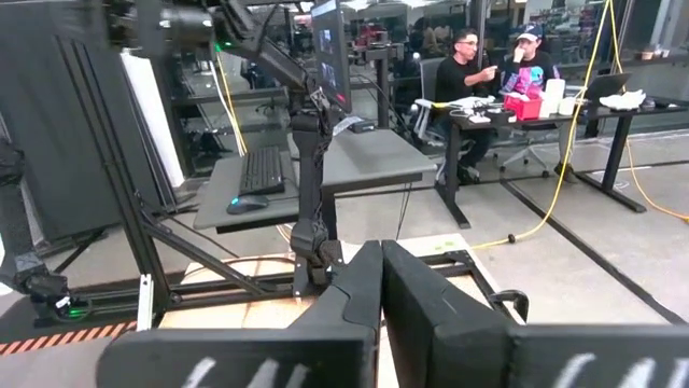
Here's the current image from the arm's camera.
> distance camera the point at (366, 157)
1.29 m.
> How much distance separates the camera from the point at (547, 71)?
3.12 m.
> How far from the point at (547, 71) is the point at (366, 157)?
2.69 m.
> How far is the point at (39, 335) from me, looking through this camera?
0.76 m.
